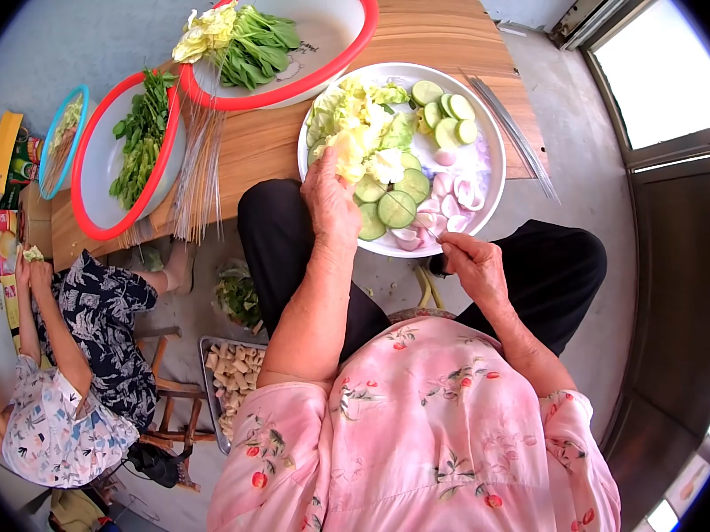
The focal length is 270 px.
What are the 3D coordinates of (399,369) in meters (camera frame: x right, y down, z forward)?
(0.050, 0.116, 0.287)

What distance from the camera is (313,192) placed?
32.0cm

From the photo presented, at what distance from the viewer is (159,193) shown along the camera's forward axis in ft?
1.357

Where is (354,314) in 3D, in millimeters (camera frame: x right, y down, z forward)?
(-1, 68, 379)

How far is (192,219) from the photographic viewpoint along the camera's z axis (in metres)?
0.474

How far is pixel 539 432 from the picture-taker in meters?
0.172

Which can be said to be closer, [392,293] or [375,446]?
[375,446]

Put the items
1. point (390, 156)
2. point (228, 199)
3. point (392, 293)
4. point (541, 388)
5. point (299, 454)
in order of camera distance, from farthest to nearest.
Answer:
1. point (392, 293)
2. point (228, 199)
3. point (390, 156)
4. point (541, 388)
5. point (299, 454)

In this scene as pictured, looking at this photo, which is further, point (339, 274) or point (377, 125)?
point (377, 125)

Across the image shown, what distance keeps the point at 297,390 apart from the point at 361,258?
0.537 m

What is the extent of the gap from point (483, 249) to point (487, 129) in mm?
262

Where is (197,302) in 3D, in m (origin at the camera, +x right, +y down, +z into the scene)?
(-0.532, 0.123, 0.810)

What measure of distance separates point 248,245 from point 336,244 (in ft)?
0.382

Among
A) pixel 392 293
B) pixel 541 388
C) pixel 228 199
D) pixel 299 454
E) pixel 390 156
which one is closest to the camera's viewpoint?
pixel 299 454

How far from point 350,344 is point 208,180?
408mm

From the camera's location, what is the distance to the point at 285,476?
0.512 feet

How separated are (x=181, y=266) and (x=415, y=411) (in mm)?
821

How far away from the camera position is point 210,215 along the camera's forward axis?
47.2cm

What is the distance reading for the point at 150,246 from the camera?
80.2 cm

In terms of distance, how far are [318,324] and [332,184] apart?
0.164 m

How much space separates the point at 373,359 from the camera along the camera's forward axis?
0.308 metres

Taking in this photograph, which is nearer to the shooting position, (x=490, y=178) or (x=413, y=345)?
(x=413, y=345)

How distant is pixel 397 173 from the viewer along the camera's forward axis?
41.4 centimetres
